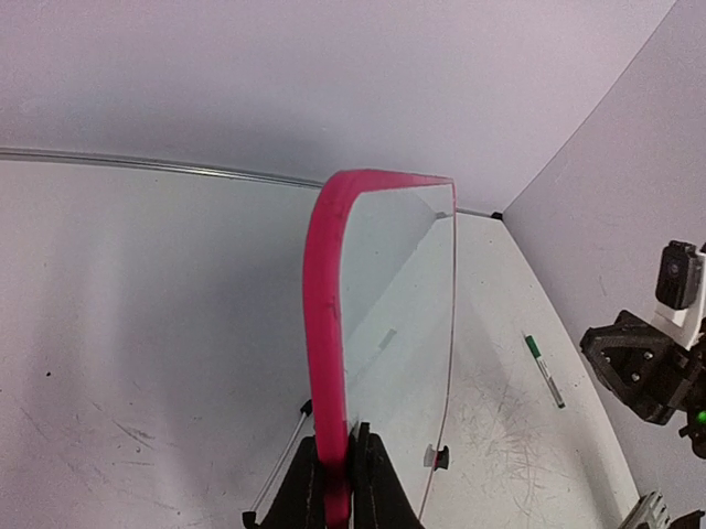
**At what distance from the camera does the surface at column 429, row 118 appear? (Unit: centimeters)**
It's 60.2 centimeters away.

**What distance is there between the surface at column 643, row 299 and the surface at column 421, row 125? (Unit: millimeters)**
Straight line: 545 millimeters.

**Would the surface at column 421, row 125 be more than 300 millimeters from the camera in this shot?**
Yes

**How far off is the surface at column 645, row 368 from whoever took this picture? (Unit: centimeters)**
I'd estimate 22.7 centimeters.

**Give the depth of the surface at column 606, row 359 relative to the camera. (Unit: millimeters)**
It's about 232 millimeters away.

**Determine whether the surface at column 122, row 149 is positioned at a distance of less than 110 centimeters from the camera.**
Yes

